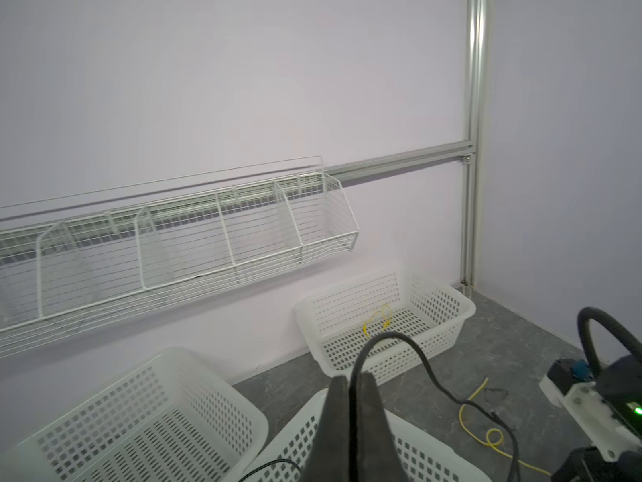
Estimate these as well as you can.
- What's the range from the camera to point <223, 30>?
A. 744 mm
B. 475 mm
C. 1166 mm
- B. 475 mm
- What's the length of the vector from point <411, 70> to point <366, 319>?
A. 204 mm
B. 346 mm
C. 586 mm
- C. 586 mm
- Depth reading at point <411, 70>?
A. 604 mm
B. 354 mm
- A. 604 mm
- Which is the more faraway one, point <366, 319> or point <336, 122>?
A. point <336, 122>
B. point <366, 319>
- B. point <366, 319>
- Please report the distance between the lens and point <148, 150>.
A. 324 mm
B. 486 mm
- B. 486 mm
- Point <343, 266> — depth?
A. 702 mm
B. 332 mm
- A. 702 mm
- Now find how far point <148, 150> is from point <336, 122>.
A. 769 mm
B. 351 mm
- B. 351 mm
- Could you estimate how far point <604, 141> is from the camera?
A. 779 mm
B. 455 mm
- B. 455 mm
